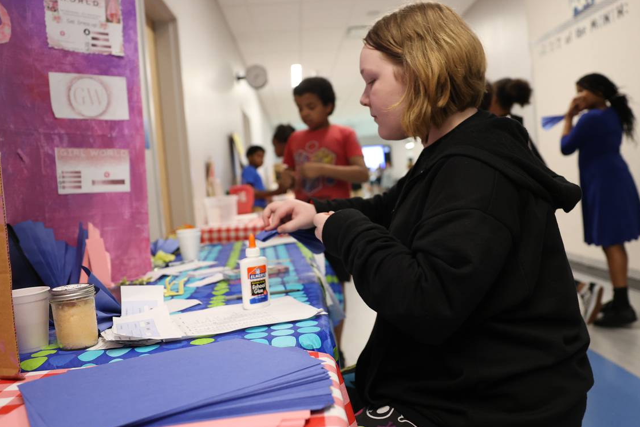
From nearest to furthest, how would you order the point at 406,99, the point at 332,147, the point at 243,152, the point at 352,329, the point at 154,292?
the point at 406,99 < the point at 154,292 < the point at 332,147 < the point at 352,329 < the point at 243,152

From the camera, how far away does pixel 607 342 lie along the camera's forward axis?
2.52 metres

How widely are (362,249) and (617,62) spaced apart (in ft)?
11.7

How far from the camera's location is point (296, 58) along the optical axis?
771 centimetres

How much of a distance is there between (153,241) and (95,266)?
1025 millimetres

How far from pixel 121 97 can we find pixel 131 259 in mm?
458

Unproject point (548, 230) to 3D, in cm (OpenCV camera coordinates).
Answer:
(37, 3, 78)

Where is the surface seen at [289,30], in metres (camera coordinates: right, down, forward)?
(-0.38, -2.31, 6.30)

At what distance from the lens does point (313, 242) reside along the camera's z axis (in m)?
1.15

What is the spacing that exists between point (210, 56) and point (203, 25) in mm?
326

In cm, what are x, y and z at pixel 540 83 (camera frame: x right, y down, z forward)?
(207, -122, 455)

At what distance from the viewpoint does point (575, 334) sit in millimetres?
767

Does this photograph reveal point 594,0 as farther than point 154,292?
Yes

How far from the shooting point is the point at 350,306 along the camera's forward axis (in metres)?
4.00

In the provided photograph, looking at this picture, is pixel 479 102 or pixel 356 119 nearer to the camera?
pixel 479 102

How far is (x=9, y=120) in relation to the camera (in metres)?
1.14

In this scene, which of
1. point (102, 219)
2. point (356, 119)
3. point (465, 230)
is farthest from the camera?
point (356, 119)

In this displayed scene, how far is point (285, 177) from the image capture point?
2822 mm

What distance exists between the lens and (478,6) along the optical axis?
5838 millimetres

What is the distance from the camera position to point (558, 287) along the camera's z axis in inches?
30.1

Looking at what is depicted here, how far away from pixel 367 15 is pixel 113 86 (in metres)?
4.99

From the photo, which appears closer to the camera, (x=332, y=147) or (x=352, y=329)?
(x=332, y=147)

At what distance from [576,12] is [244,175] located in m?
3.41
